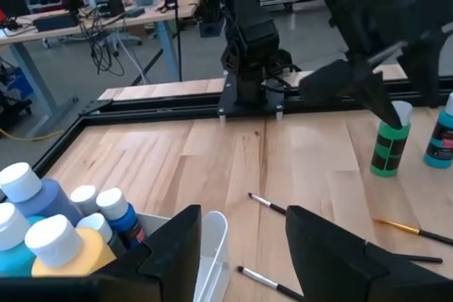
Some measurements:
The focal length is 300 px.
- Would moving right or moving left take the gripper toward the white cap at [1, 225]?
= left
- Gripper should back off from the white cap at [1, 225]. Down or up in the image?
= up
